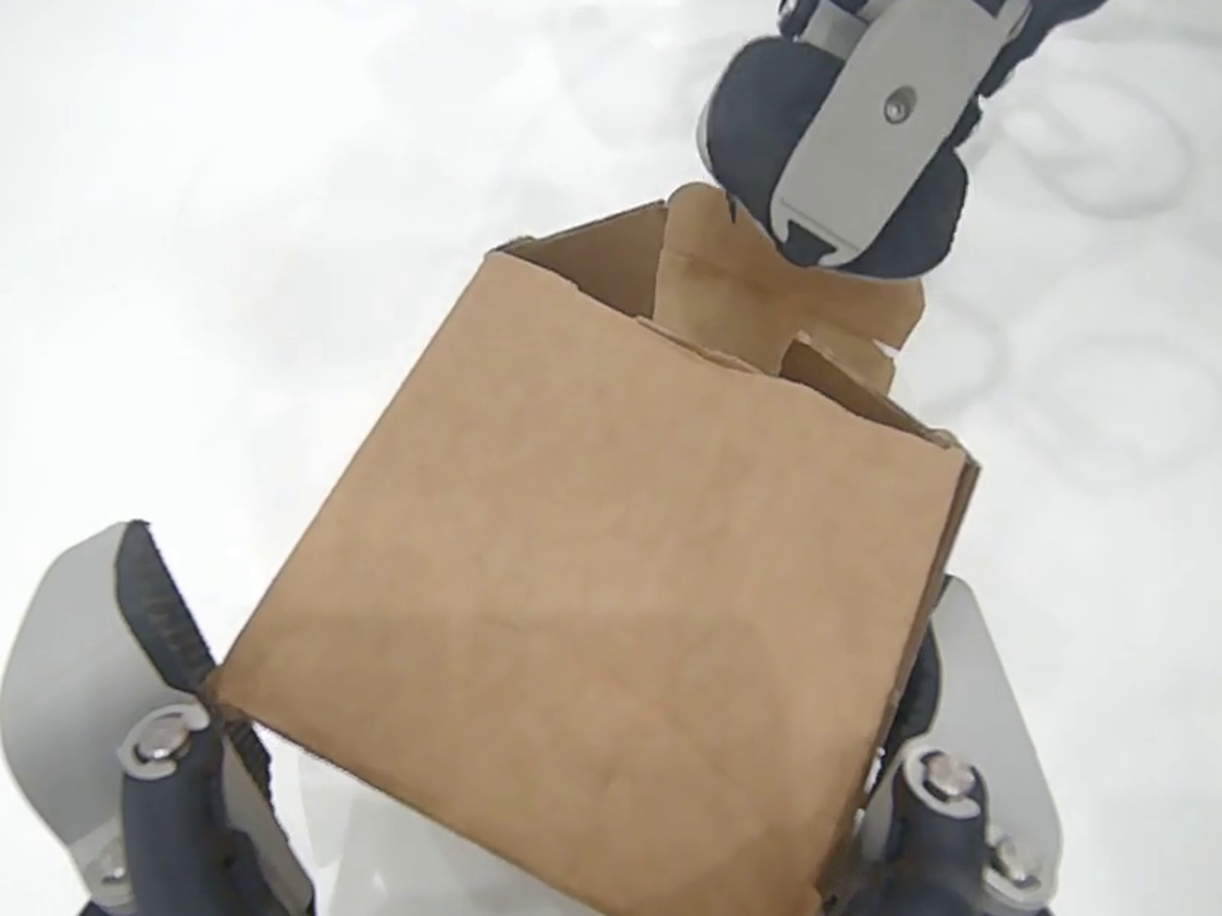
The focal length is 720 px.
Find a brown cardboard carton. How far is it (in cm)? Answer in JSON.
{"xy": [605, 601], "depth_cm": 9.6}
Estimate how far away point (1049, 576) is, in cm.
18.5
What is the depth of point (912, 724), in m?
0.09
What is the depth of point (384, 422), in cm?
10.7
